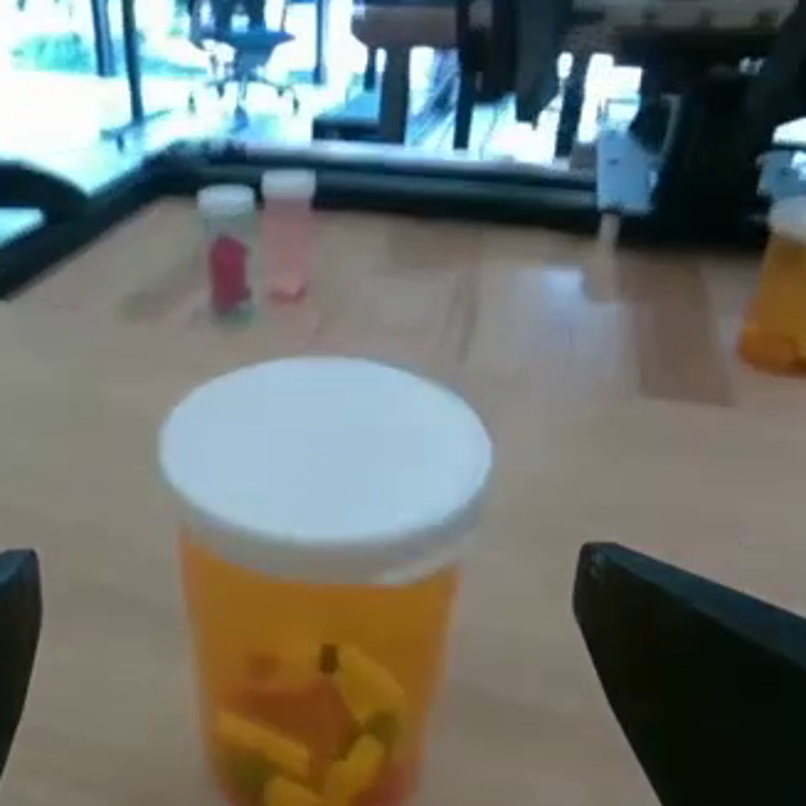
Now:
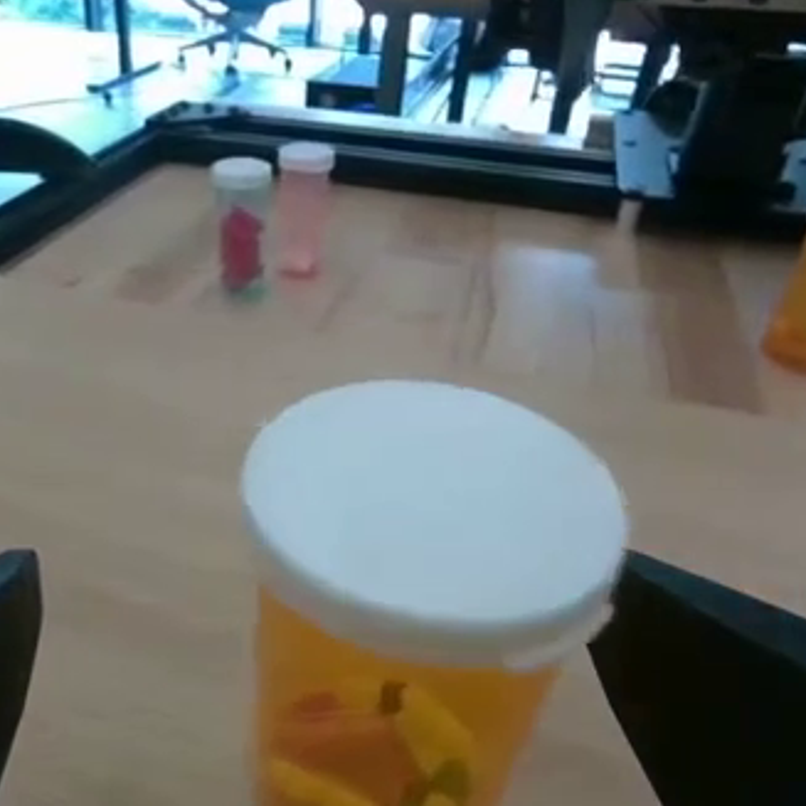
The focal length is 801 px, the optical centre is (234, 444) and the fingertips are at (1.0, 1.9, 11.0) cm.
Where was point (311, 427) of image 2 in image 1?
[231, 397]
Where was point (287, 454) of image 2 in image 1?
[206, 420]
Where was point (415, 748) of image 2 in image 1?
[350, 701]
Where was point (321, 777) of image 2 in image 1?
[264, 728]
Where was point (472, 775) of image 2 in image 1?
[399, 721]
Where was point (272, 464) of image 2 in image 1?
[191, 428]
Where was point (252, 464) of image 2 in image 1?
[171, 427]
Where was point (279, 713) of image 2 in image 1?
[223, 669]
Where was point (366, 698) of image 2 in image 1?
[308, 661]
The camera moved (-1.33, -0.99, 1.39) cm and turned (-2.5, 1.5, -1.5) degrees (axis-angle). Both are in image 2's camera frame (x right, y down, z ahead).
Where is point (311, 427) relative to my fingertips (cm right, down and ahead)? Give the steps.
Match in image 1: (231, 397)
Lens distortion: small
Corrected for the turn = (231, 397) rotated by (2.5, -1.5, 1.5) degrees = (212, 361)
Parallax in x = 212 - 311 = -99 px
Pixels from centre = 212 - 234 = -22 px
Depth = (focal length * move right - pixels from centre * move ahead) / parallax = (801 * (-1.33) - (-22) * 1.39) / (-99) = (-1065.33 - (-30.58)) / (-99) = -1034.75 / (-99) = 10.5 cm
Right of the camera = (x - centre x) * depth / focal length = (311 - 234) * 10.5 / 801 = 1.0 cm
Down from the camera = (y - centre y) * depth / focal length = (427 - 444) * 10.5 / 801 = -0.2 cm
Offset = (right, down, depth) - fingertips = (1.0, -0.2, 10.5) - (1.0, 1.9, 11.0) = (0.0, -2.1, -0.5) cm
Between the fingers? no
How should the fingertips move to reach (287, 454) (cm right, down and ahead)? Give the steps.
Match in image 1: (206, 420)
Lens distortion: small
Corrected for the turn = (206, 420) rotated by (2.5, -1.5, 1.5) degrees = (186, 384)
Parallax in x = 186 - 287 = -101 px
Pixels from centre = 186 - 234 = -48 px
Depth = (focal length * move right - pixels from centre * move ahead) / parallax = (801 * (-1.33) - (-48) * 1.39) / (-101) = (-1065.33 - (-66.72)) / (-101) = -998.61 / (-101) = 9.9 cm
Right of the camera = (x - centre x) * depth / focal length = (287 - 234) * 9.9 / 801 = 0.7 cm
Down from the camera = (y - centre y) * depth / focal length = (454 - 444) * 9.9 / 801 = 0.1 cm
Offset = (right, down, depth) - fingertips = (0.7, 0.1, 9.9) - (1.0, 1.9, 11.0) = (-0.3, -1.8, -1.1) cm
Between the fingers? no
